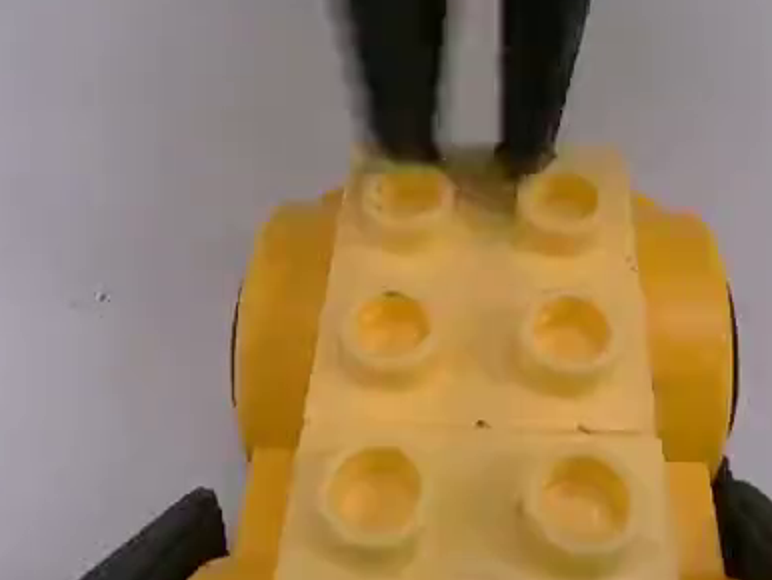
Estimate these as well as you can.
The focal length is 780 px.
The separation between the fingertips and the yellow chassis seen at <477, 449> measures 3 cm.
